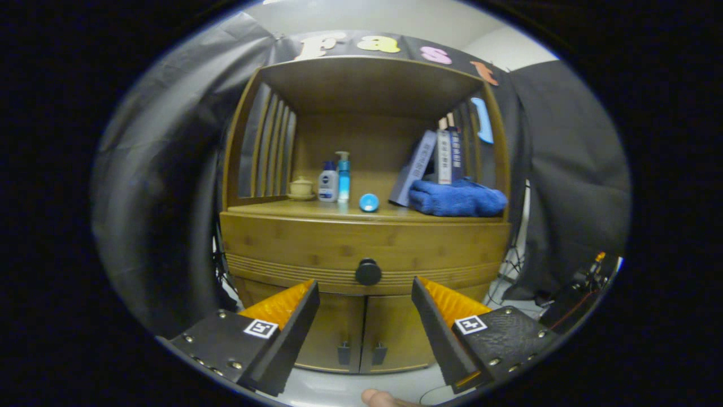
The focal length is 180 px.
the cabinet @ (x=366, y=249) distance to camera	0.270 m.
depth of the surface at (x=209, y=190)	0.517 m.
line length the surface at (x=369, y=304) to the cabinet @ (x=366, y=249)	0.121 m.
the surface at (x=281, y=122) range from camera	0.450 m.
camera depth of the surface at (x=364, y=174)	0.625 m.
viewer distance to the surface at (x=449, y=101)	0.423 m.
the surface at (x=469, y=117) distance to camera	0.384 m.
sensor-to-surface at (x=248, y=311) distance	0.079 m.
